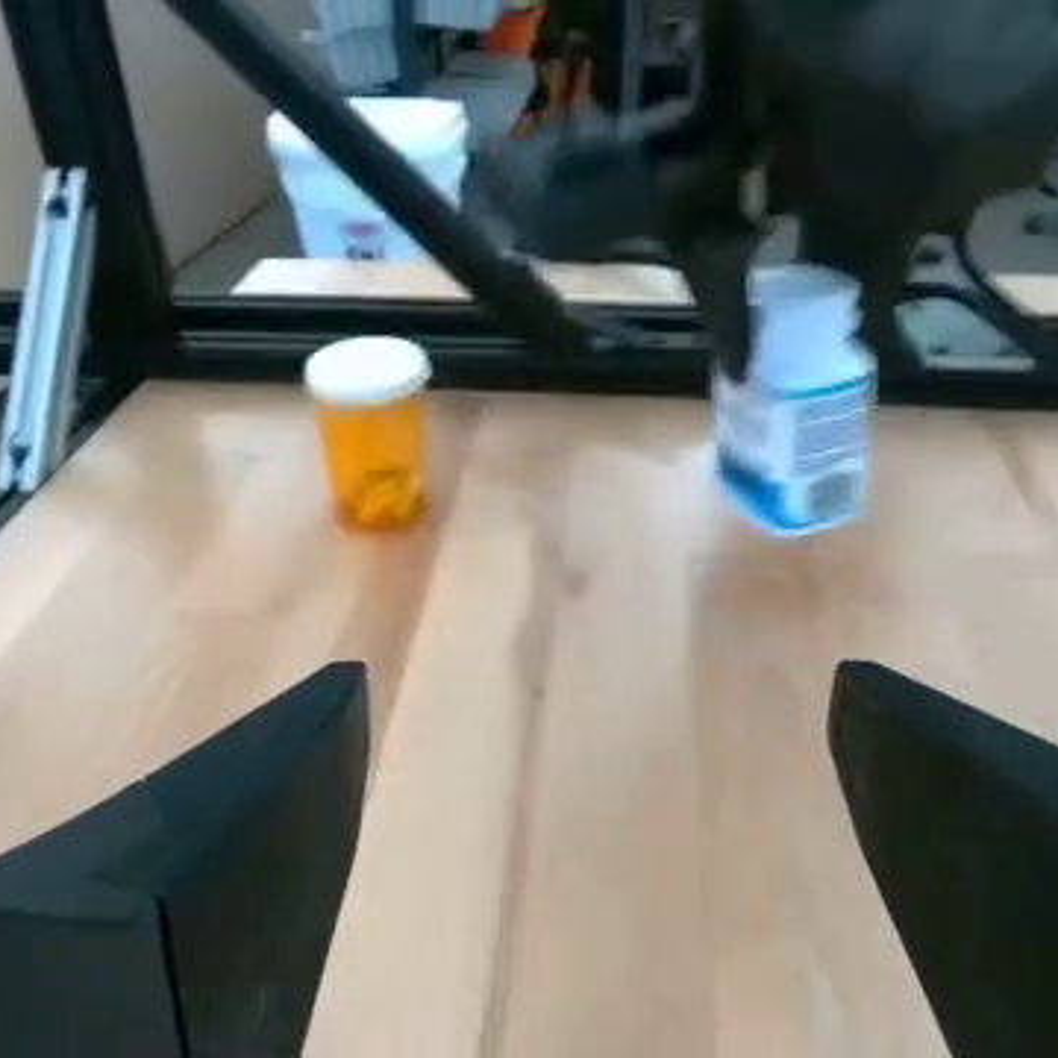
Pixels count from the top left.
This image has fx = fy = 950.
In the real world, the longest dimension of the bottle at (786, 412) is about 4 inches.
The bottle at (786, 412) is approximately 2 inches in width.
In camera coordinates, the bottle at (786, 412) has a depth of 13 inches.
